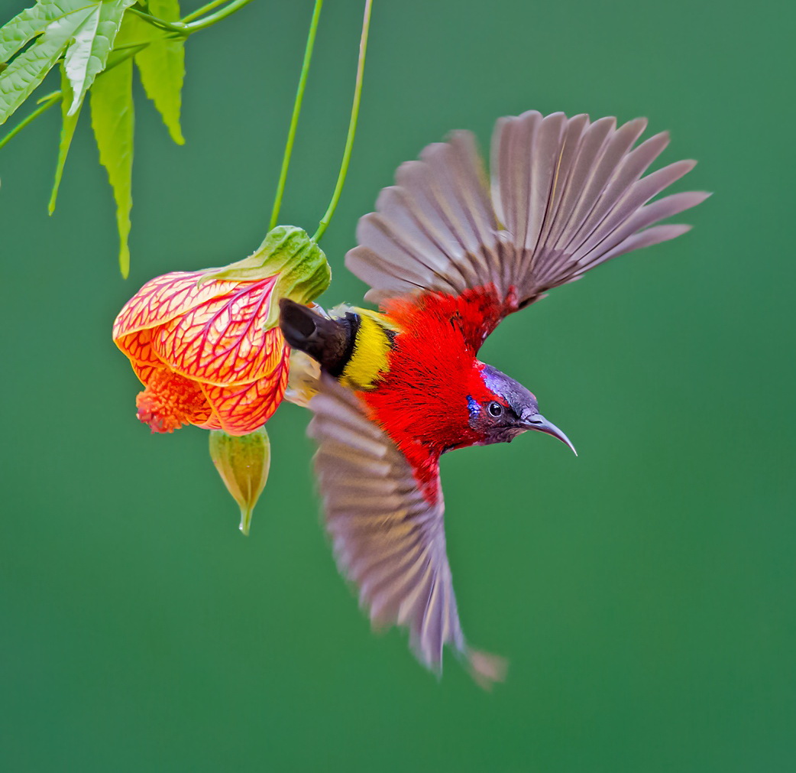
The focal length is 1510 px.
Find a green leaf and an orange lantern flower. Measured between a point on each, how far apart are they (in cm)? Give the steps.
Green leaf: pixel (116, 144), depth ≈ 29.5 cm
Orange lantern flower: pixel (218, 337), depth ≈ 27.5 cm
Difference in the image plane ≈ 4.4 cm
Depth difference = 29.5 − 27.5 = 2.0 cm
Total distance = √(difference in the image plane² + depth difference²) = √(4.4² + 2.0²) = 4.8 cm
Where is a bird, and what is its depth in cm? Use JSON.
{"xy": [442, 330], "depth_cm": 29.0}
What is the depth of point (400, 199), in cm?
27.8
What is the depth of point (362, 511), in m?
0.282
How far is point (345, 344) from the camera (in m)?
0.289
